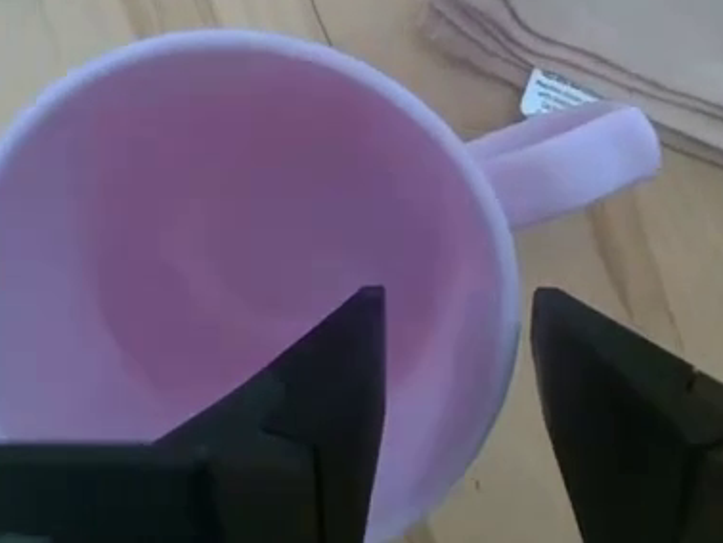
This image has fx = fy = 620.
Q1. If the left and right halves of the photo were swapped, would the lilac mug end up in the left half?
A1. No

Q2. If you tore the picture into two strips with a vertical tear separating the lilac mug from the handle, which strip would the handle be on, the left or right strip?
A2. Right

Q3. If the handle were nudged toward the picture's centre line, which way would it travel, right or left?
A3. Left

